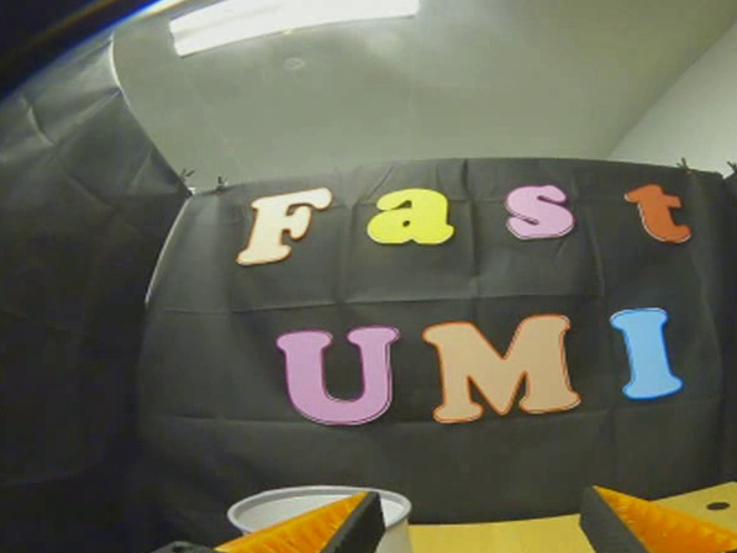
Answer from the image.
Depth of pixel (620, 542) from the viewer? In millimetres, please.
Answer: About 61 millimetres.
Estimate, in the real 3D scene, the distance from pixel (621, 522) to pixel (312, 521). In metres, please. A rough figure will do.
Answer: About 0.09 metres.
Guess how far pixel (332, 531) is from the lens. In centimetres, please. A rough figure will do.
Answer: About 9 centimetres.
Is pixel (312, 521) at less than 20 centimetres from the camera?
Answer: Yes.
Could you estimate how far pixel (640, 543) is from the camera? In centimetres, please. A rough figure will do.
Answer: About 5 centimetres.
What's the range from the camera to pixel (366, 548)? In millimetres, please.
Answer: About 94 millimetres.
